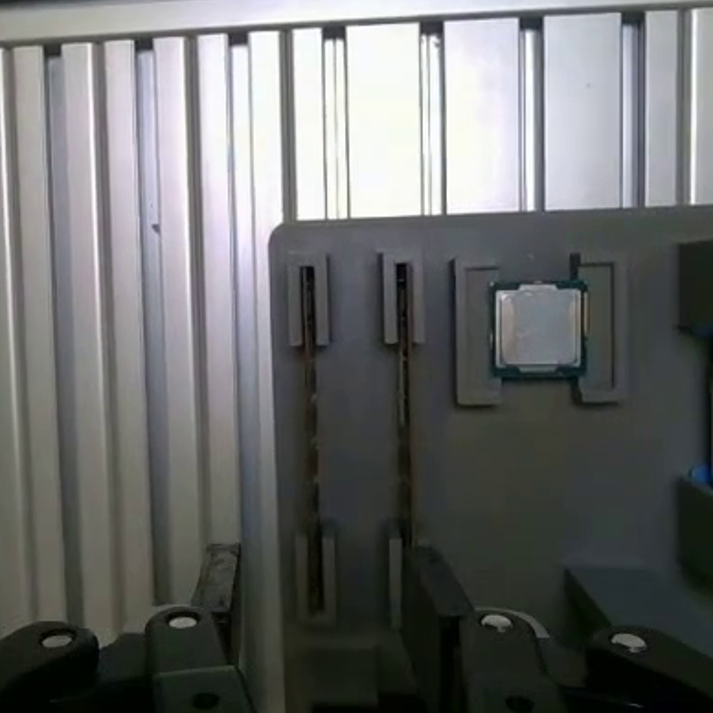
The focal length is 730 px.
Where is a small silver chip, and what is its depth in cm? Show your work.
Position in the image: (537, 315)
Opposite edges: (539, 283), (539, 375)
Apparent span = 375 - 283 = 92 px
True span ≈ 3.5 cm
Distance from the camera = focal length · true span / apparent span = 730 · 3.5 / 92 = 27.8 cm
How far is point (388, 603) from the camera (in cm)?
30.0
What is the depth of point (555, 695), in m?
0.087
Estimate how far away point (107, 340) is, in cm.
31.1
